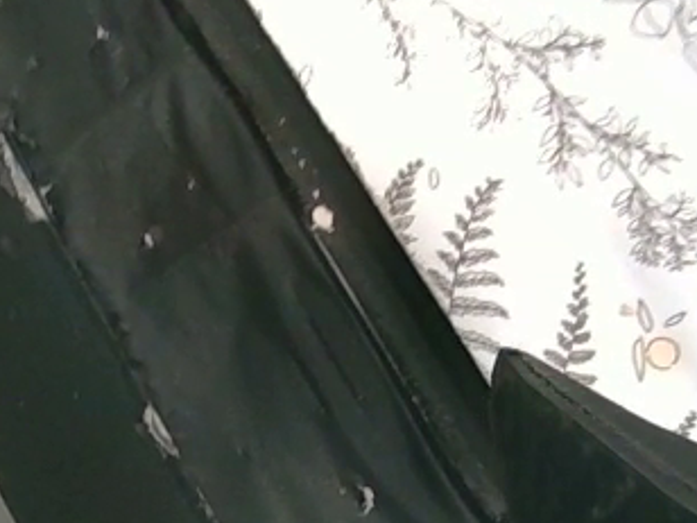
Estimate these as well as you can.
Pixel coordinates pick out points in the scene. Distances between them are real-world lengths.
Query: Measure the spot at pixel x=661, y=320 to the spot at pixel x=652, y=449, straight line.
Result: 120 mm
Query: Report the depth value at the spot at pixel x=12, y=26.
Result: 250 mm
Query: What is the distance between the spot at pixel x=12, y=26 and the spot at pixel x=338, y=485, measured point to point?
Result: 160 mm
Query: is the spot at pixel x=338, y=485 further away than 90 mm from cam
Result: Yes
Query: distance between the spot at pixel x=695, y=272 and the spot at pixel x=548, y=207?
Result: 36 mm
Query: If I'm looking through this camera, how far away is the spot at pixel x=661, y=320?
Result: 217 mm
